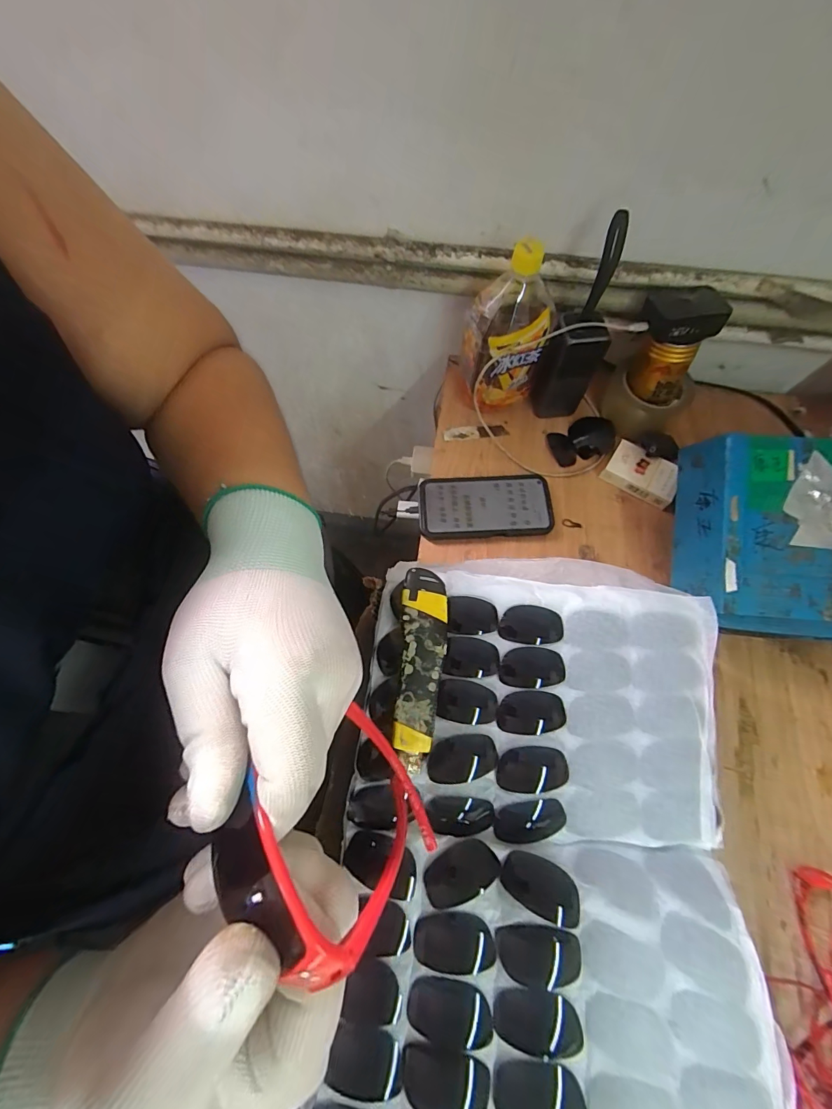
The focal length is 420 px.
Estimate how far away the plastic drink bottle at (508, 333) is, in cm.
51.2
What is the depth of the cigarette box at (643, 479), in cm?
54.5
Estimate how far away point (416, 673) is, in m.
0.331
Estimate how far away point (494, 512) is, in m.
0.523
